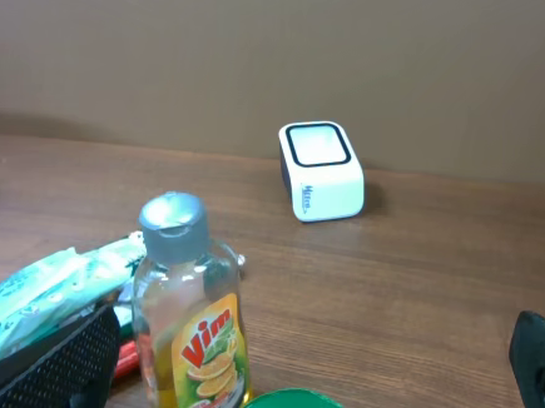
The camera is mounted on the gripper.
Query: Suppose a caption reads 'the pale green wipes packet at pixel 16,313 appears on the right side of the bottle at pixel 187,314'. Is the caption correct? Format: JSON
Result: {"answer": "no"}
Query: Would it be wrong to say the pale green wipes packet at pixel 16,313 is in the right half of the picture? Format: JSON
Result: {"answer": "yes"}
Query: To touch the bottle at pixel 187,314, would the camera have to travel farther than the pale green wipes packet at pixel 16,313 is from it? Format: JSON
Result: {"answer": "no"}
